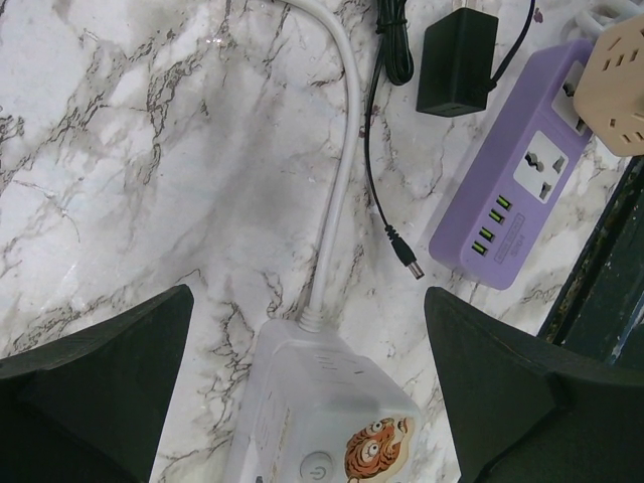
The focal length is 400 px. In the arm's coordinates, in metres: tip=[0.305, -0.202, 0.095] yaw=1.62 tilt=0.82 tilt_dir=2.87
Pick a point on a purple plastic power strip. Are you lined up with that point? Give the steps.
Purple plastic power strip: pixel (490, 196)
Where the gripper would land if lowered straight down: (268, 265)
Error right in the picture: about 0.126 m
Error up in the picture: about 0.039 m
Picture right, in the arm's axes = (cos(yaw), sin(yaw)) = (cos(1.62), sin(1.62)) = (-0.049, 0.999)
Picture up, in the arm's axes = (-sin(yaw), cos(yaw)) = (-0.999, -0.049)
Move = error right * picture right + error up * picture up = 0.126 * (-0.049, 0.999) + 0.039 * (-0.999, -0.049) = (-0.045, 0.124) m
Goal = tip + move = (0.305, -0.202) + (-0.045, 0.124) = (0.260, -0.078) m
Distance to move = sqrt((-0.045)^2 + 0.124^2) = 0.132 m
Lined up (within 0.02 m)? 0.132 >= 0.02, so no
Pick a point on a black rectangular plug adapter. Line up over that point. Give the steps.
Black rectangular plug adapter: pixel (455, 88)
Where the gripper would land if lowered straight down: (268, 265)
Error right in the picture: about 0.094 m
Error up in the picture: about 0.096 m
Picture right, in the arm's axes = (cos(yaw), sin(yaw)) = (cos(1.62), sin(1.62)) = (-0.049, 0.999)
Picture up, in the arm's axes = (-sin(yaw), cos(yaw)) = (-0.999, -0.049)
Move = error right * picture right + error up * picture up = 0.094 * (-0.049, 0.999) + 0.096 * (-0.999, -0.049) = (-0.101, 0.089) m
Goal = tip + move = (0.305, -0.202) + (-0.101, 0.089) = (0.204, -0.113) m
Distance to move = sqrt((-0.101)^2 + 0.089^2) = 0.135 m
Lined up before moving (within 0.02 m)? 0.135 >= 0.02, so no
